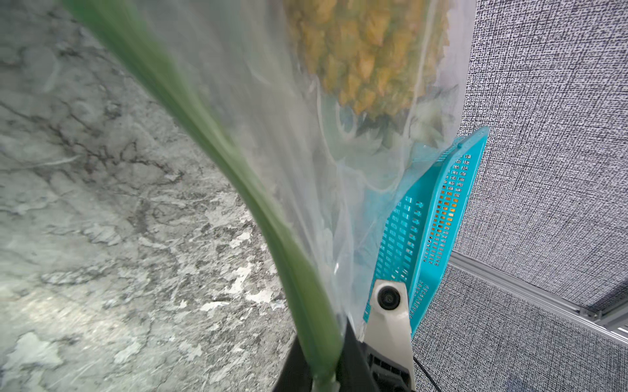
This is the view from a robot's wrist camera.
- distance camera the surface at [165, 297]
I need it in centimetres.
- ~15.2 cm.
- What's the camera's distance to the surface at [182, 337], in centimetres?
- ~17.1 cm.
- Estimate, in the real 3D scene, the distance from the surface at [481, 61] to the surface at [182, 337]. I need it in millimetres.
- ~597 mm.
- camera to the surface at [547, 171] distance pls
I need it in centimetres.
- ~47.6 cm.
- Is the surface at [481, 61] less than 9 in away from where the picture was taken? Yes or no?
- No.
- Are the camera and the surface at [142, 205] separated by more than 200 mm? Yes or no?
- No.
